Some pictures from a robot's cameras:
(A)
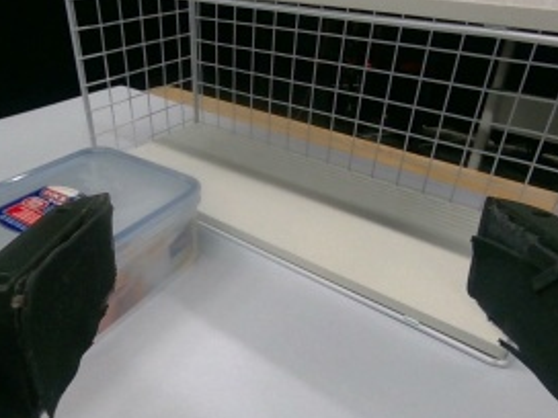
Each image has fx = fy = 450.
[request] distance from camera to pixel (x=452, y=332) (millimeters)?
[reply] approximately 297 millimeters
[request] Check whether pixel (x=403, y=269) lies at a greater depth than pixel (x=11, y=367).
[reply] yes
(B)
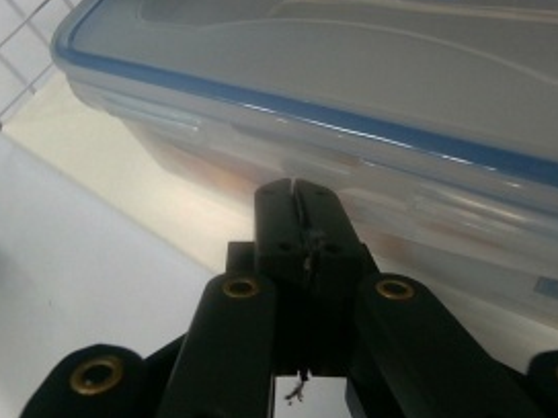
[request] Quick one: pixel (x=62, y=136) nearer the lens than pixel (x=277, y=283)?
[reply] no
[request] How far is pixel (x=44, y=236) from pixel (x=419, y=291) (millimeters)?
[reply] approximately 186 millimeters
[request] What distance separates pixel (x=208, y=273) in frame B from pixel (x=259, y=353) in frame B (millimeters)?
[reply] approximately 111 millimeters
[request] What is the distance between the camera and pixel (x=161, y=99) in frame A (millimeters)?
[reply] approximately 681 millimeters
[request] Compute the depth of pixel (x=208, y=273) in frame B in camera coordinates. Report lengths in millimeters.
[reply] approximately 171 millimeters
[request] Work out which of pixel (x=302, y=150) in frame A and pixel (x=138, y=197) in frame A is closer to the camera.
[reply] pixel (x=138, y=197) in frame A
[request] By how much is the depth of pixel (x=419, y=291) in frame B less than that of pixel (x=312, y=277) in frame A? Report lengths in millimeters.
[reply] 263 millimeters
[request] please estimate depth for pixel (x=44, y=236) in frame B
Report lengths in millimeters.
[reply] approximately 206 millimeters
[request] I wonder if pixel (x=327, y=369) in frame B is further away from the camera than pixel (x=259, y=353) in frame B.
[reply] yes
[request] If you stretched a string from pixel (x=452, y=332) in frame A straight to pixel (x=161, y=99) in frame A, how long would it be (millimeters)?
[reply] approximately 545 millimeters
